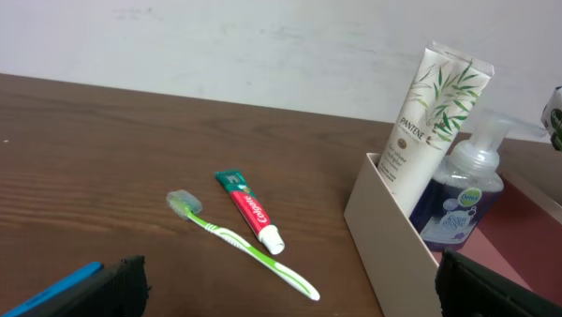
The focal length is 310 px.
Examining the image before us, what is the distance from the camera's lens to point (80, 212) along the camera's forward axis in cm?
31.0

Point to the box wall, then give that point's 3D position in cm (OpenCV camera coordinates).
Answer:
(387, 237), at (9.4, 7.0, 26.6)

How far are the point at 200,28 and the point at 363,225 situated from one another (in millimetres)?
425

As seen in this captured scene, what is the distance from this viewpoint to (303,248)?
32.1 centimetres

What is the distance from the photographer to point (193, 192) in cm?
36.4

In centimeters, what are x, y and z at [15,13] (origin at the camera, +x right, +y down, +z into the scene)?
(-42.8, -23.3, 49.6)

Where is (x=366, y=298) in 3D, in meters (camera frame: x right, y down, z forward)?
(0.080, 0.131, 0.280)

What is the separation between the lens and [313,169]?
453 millimetres

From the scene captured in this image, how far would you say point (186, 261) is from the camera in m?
0.283

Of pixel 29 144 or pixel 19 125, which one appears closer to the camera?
pixel 29 144

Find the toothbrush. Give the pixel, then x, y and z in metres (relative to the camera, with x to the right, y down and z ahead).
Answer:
[242, 245], at (-0.038, 0.085, 0.298)

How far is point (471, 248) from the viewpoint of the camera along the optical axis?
362 mm

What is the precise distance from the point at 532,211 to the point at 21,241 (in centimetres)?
51.0

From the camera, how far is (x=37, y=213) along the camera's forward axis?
0.985ft

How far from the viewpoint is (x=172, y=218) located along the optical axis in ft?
1.062

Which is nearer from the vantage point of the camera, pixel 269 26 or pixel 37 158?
pixel 37 158

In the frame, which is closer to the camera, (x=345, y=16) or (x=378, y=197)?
(x=378, y=197)

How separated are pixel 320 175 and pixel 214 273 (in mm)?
218

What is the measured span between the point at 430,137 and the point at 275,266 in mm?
178
